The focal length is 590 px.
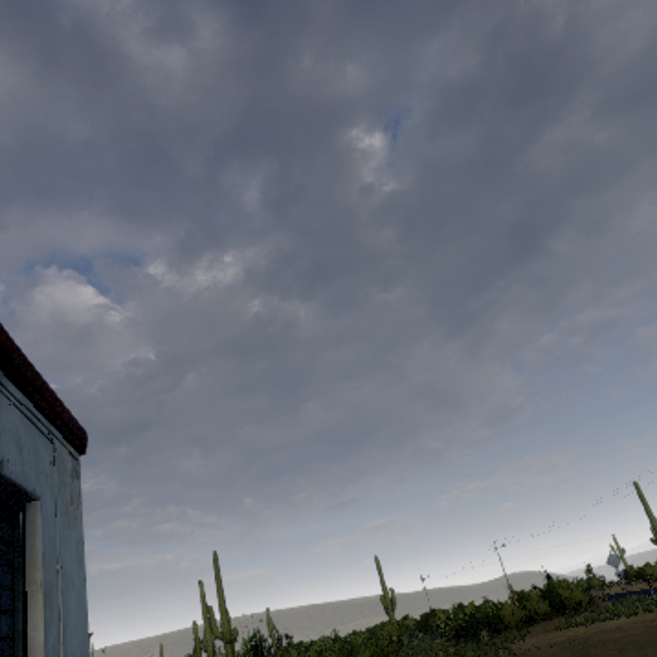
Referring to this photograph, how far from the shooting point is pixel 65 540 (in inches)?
198

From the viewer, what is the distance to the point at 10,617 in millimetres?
3942

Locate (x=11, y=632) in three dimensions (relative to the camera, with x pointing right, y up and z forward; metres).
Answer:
(-2.30, -2.20, 3.93)

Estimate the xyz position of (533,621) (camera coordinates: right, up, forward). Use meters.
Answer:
(10.43, -15.44, 31.78)

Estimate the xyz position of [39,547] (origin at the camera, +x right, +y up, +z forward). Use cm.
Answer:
(-231, -174, 435)

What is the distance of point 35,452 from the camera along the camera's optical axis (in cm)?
463

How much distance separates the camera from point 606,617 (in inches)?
1043

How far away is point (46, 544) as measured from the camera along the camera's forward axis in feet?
14.8

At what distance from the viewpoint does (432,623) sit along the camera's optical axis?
5039 centimetres

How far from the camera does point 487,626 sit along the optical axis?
31625mm

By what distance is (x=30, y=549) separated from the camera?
434 cm

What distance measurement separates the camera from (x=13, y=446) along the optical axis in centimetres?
413
